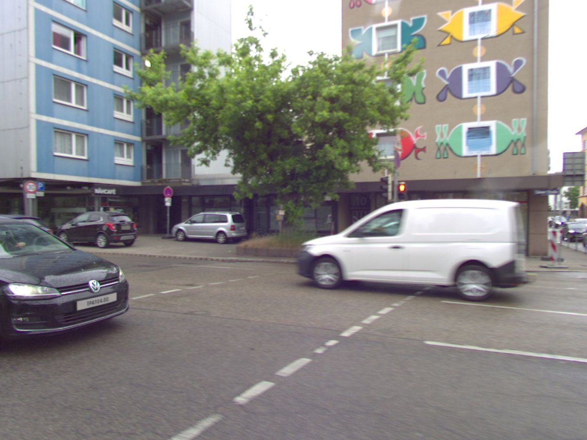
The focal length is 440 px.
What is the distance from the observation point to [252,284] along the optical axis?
9257 mm

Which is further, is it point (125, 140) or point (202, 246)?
point (125, 140)

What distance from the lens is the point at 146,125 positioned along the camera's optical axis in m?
28.5

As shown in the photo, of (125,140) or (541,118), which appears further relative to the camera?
(125,140)

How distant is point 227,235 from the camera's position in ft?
76.0

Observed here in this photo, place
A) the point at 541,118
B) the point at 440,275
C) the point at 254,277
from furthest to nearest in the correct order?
the point at 541,118 > the point at 254,277 > the point at 440,275

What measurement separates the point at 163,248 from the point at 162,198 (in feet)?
33.5

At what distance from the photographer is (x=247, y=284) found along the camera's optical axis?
30.4 ft

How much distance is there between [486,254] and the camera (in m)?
7.42

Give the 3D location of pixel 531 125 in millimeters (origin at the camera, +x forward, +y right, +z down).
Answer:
(20418, 11167, -4306)

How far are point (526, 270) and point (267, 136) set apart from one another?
37.3 ft

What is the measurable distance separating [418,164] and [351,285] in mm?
14801

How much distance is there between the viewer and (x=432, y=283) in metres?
7.83

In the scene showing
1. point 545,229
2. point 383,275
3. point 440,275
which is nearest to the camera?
point 545,229

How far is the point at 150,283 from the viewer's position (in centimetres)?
941

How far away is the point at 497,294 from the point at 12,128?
78.8 feet

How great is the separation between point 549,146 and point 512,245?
625 inches

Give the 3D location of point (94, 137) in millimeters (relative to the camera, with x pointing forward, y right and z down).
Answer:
(25564, -11569, -4650)

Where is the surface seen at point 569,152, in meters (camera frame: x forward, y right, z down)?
(48.68, 31.00, -7.32)

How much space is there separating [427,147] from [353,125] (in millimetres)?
7977

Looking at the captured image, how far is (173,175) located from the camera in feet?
96.3

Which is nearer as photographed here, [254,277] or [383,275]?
[383,275]

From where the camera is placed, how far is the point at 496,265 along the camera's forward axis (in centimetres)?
735
